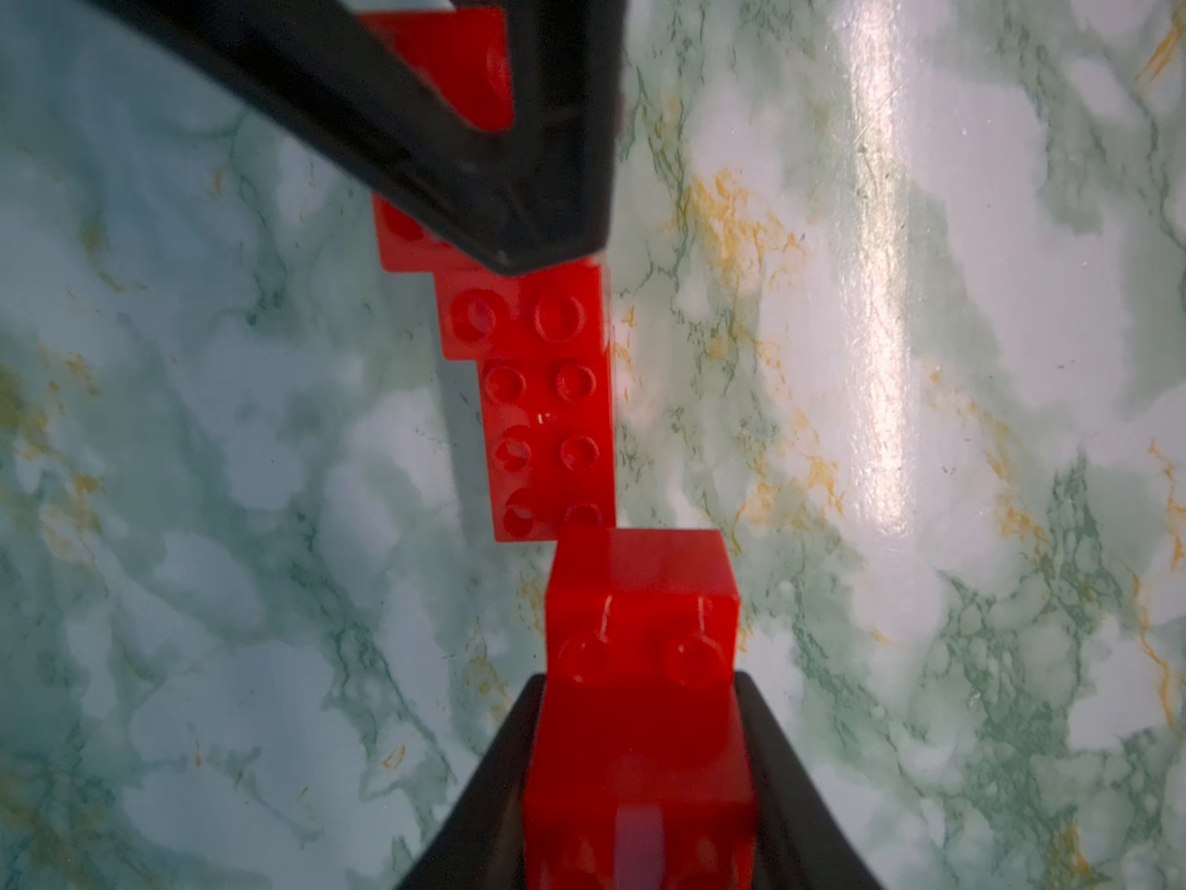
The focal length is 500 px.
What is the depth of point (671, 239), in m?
0.149
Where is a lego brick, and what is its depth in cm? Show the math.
Position in the image: (642, 591)
Edge pixels: (545, 606), (738, 609)
Size in the image = sqrt((738 - 545)^2 + (609 - 606)^2) = 193 px
Real size ≈ 3.0 cm
Depth = focal length * real size / size in the image = 500 * 3.0 / 193 = 7.8 cm
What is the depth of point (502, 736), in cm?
7.6
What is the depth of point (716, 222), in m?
0.148
